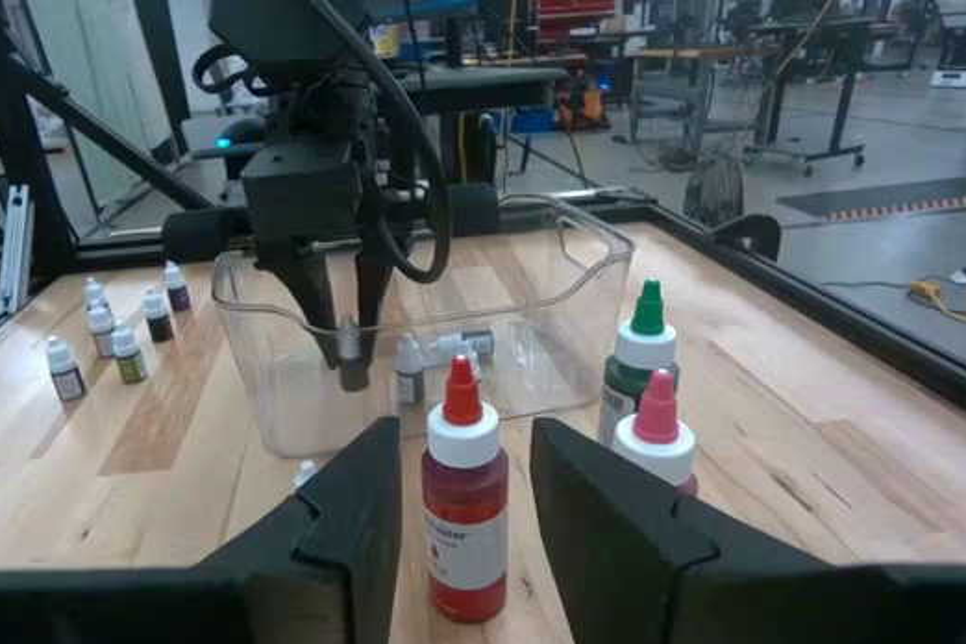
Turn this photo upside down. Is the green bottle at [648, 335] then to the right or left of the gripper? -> left
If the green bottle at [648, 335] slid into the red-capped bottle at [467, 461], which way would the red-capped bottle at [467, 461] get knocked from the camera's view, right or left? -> left
